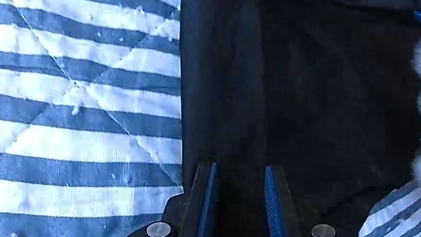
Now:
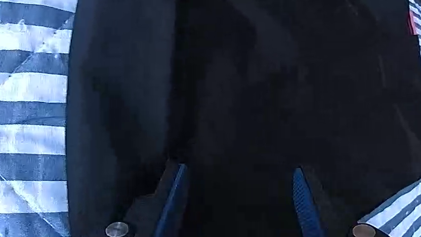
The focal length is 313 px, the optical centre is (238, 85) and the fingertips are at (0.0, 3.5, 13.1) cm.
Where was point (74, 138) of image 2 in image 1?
[187, 108]
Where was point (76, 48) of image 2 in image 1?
[185, 37]
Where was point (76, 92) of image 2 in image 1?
[187, 72]
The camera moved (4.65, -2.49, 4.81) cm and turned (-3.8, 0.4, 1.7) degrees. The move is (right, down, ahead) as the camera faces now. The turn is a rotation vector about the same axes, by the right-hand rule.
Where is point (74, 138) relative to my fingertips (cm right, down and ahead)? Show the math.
Same point in image 1: (187, 108)
Lens distortion: too large to triangulate
Depth by eye ≈ 12.2 cm
Right of the camera ≈ -7.2 cm
Down from the camera ≈ 2.3 cm
Offset = (right, down, depth) − fingertips = (-7.2, 2.3, 12.2) − (0.0, 3.5, 13.1) = (-7.2, -1.2, -0.9) cm
Between the fingers? no
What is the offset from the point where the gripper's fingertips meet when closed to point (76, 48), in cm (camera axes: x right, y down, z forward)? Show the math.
Same point in image 1: (185, 37)
Lens distortion: too large to triangulate
Depth by eye ≈ 13.4 cm
Right of the camera ≈ -7.7 cm
Down from the camera ≈ -1.7 cm
Offset = (right, down, depth) − fingertips = (-7.7, -1.7, 13.4) − (0.0, 3.5, 13.1) = (-7.7, -5.2, 0.3) cm
Between the fingers? no
